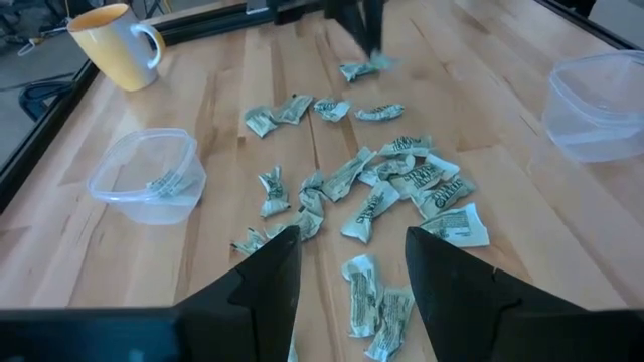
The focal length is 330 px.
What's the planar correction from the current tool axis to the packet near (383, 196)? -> In the gripper frame, pointing the fingers straight at the packet near (383, 196) calls for a shift of 3.9 centimetres right and 4.9 centimetres down.
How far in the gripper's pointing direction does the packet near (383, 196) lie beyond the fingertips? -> Along the tool axis, the packet near (383, 196) sits beyond the tool tip by 16.0 centimetres.
